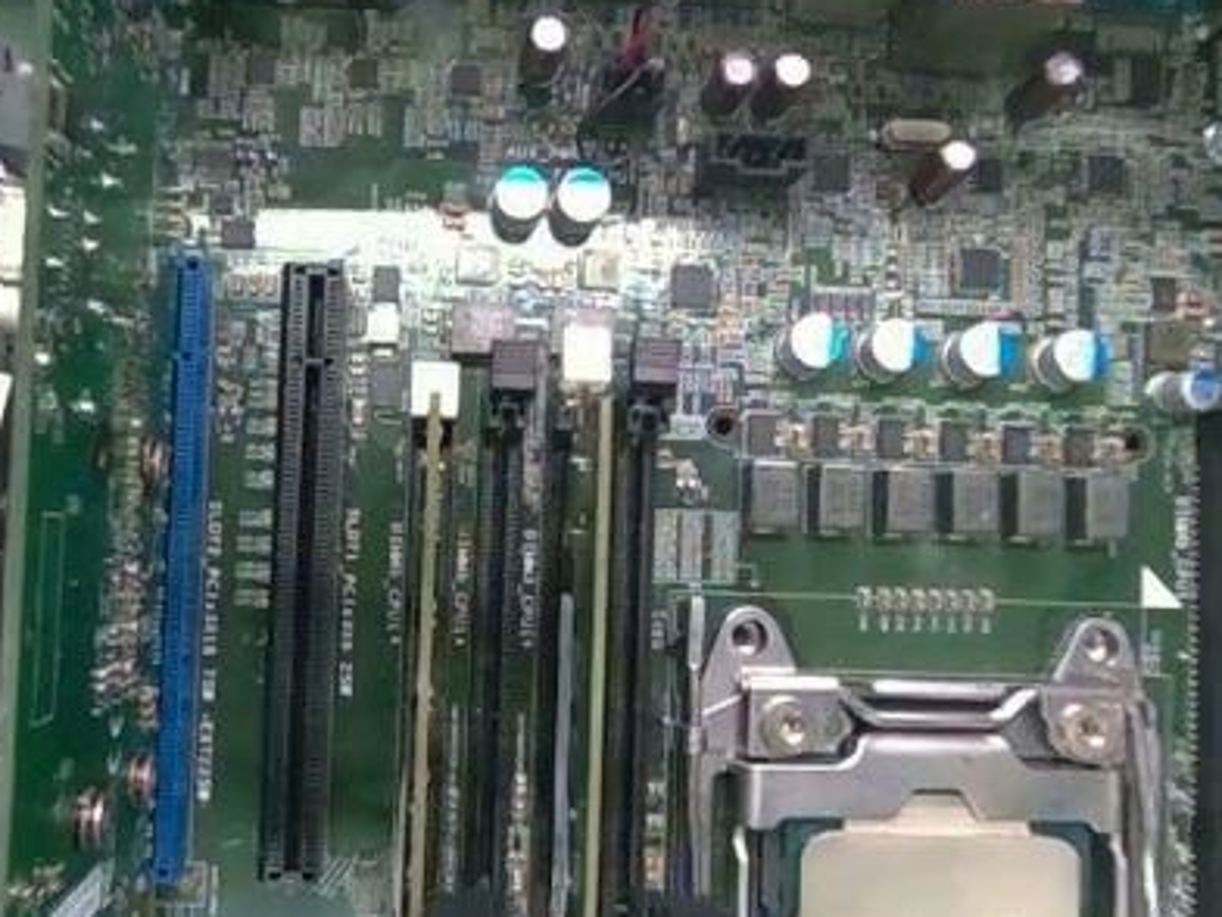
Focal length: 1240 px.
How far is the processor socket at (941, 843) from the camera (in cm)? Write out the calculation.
Actual size: about 7.8 cm
Opposite edges: (676, 830), (1165, 855)
Size in the image = sqrt((1165 - 676)^2 + (855 - 830)^2) = 490 px
Depth = focal length * actual size / size in the image = 1240 * 7.8 / 490 = 19.7 cm
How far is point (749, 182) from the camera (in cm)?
18.8
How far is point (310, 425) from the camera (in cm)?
18.3
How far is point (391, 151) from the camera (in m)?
0.19
